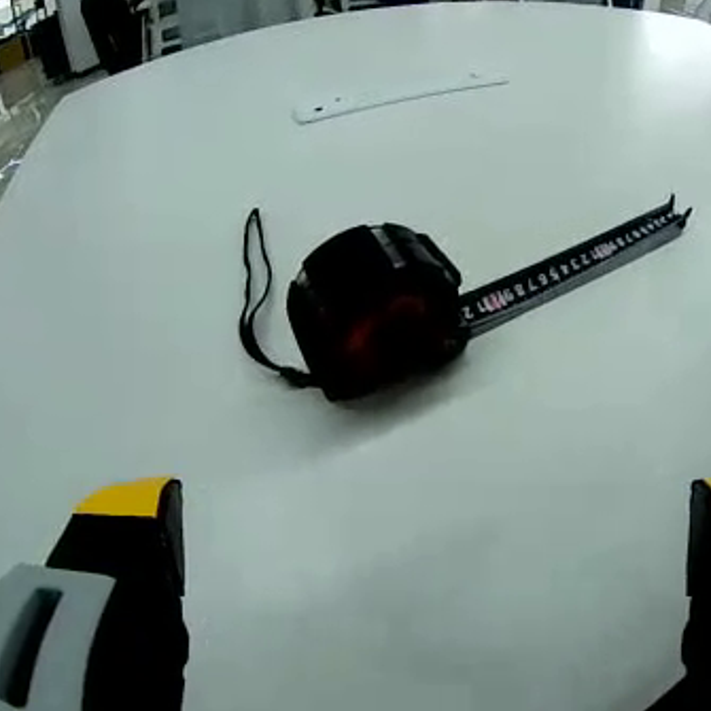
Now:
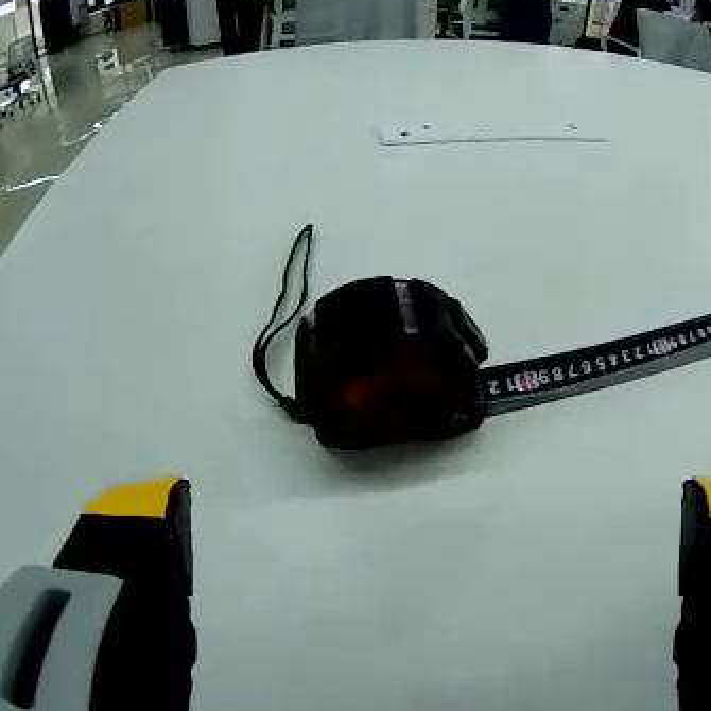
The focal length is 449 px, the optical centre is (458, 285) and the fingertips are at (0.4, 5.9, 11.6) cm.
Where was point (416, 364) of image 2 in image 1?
[409, 295]
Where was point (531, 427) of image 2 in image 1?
[510, 341]
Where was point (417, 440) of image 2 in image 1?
[413, 375]
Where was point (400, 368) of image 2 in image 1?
[395, 302]
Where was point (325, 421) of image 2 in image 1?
[331, 375]
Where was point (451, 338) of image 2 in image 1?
[432, 266]
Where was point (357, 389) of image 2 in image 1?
[360, 332]
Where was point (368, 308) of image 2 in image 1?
[355, 255]
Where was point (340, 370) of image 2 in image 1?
[342, 318]
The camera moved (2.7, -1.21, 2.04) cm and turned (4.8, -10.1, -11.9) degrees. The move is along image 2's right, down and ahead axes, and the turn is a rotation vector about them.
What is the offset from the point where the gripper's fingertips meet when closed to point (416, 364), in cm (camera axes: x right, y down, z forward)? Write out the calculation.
In image 1: (409, 295)
Lens distortion: small
Without the rotation = (409, 295) rotated by (-4.8, 10.1, 11.9) degrees = (483, 330)
Disparity in x = 483 - 416 = 67 px
Pixels from centre = 483 - 458 = 25 px
Depth = (focal length * move right - pixels from centre * move ahead) / disparity = (449 * 2.7 - 25 * 2.04) / 67 = (1212.3 - 51) / 67 = 1161.3 / 67 = 17.3 cm
Right of the camera = (x - centre x) * depth / focal length = (416 - 458) * 17.3 / 449 = -1.6 cm
Down from the camera = (y - centre y) * depth / focal length = (364 - 285) * 17.3 / 449 = 3.0 cm
From the fingertips = (right, down, depth) - fingertips = (-1.6, 3.0, 17.3) - (0.4, 5.9, 11.6) = (-2.0, -2.9, 5.7) cm
Between the fingers? no
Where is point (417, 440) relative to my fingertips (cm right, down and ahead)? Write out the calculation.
In image 1: (413, 375)
Lens distortion: small
Without the rotation = (413, 375) rotated by (-4.8, 10.1, 11.9) degrees = (470, 411)
Disparity in x = 470 - 417 = 53 px
Pixels from centre = 470 - 458 = 12 px
Depth = (focal length * move right - pixels from centre * move ahead) / disparity = (449 * 2.7 - 12 * 2.04) / 53 = (1212.3 - 24.48) / 53 = 1187.82 / 53 = 22.4 cm
Right of the camera: about -2.2 cm
Down from the camera: about 8.1 cm
From the fingertips = (right, down, depth) - fingertips = (-2.2, 8.1, 22.4) - (0.4, 5.9, 11.6) = (-2.6, 2.2, 10.8) cm
Between the fingers? no
